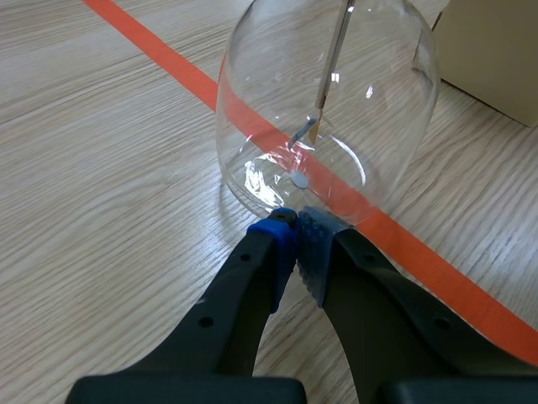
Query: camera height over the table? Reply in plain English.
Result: The camera is at 144 millimetres.
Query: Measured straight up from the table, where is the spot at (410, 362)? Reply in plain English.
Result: Its height is 73 millimetres.
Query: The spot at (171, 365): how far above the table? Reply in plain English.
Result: It's 82 millimetres up.
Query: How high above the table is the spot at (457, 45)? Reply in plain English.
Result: It's 27 millimetres up.
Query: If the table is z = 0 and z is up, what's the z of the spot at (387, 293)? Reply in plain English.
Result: It's 72 millimetres up.
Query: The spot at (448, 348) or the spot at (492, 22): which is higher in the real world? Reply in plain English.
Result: It's the spot at (448, 348).
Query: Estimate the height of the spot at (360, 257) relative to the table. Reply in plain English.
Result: Its height is 64 millimetres.
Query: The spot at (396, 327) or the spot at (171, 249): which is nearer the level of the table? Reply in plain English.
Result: The spot at (171, 249) is lower.
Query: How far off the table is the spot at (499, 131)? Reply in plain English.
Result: It's 0 millimetres up.
